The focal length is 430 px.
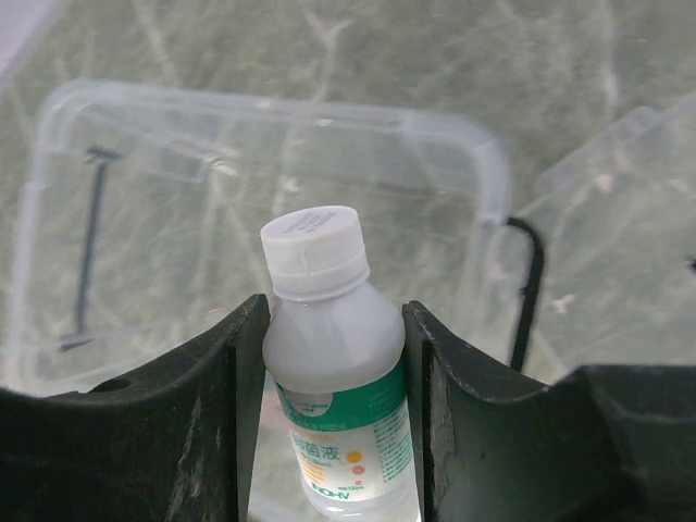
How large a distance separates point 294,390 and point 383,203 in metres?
0.17

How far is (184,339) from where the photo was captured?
32.2cm

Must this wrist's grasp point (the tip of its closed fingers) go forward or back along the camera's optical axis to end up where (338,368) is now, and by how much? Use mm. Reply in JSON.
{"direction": "back", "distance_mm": 32}

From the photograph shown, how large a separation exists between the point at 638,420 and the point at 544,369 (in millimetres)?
239

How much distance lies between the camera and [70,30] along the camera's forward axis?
0.35m

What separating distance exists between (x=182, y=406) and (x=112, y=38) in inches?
14.59

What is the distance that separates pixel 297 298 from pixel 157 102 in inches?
11.07

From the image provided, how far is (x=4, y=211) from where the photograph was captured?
1.225 feet

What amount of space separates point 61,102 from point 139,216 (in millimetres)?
127

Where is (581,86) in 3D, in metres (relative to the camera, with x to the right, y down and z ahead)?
(0.131, -0.100, 0.246)

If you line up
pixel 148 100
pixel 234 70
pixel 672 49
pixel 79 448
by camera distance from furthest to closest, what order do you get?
1. pixel 148 100
2. pixel 234 70
3. pixel 672 49
4. pixel 79 448

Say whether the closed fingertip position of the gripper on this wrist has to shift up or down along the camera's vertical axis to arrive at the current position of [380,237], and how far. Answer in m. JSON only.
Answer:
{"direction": "up", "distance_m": 0.030}

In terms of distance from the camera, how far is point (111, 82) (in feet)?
1.12

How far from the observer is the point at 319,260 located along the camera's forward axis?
117 millimetres

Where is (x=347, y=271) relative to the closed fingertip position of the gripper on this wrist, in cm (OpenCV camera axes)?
(0.1, -1.3, -2.9)

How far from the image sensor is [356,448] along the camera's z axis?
0.13 metres

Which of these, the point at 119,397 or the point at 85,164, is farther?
the point at 85,164

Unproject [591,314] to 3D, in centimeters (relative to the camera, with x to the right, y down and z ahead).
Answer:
(13.5, 3.3, 24.5)

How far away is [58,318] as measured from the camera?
35.7 centimetres

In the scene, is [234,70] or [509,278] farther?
[234,70]

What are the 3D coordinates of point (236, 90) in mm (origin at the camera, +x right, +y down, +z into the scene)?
(-87, -121, 309)

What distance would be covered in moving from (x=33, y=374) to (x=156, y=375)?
379 millimetres

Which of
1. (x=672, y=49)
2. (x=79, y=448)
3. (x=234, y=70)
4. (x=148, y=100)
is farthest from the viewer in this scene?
(x=148, y=100)

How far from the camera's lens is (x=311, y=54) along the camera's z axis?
293mm

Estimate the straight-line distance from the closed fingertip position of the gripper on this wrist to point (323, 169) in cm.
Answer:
16.2

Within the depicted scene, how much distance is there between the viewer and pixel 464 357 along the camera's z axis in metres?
0.09

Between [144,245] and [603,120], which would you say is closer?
[603,120]
